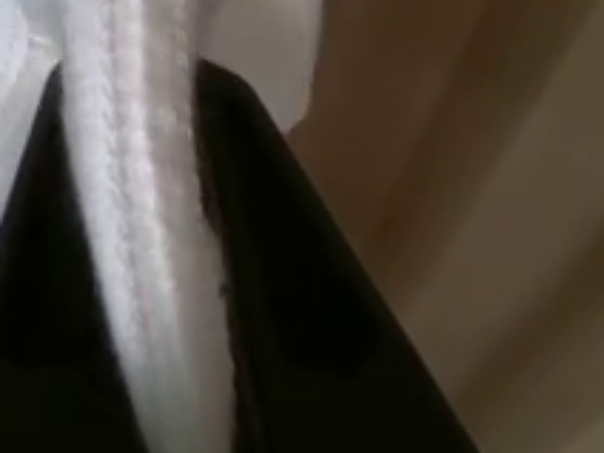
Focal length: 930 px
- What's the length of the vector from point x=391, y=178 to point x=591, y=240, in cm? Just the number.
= 19.7
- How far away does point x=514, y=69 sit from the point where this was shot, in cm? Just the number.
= 78.8
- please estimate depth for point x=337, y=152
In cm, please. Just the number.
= 97.6
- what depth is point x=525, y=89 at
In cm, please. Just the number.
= 78.1
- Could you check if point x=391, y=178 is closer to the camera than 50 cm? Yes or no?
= no
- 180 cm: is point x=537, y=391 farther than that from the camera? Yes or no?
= no
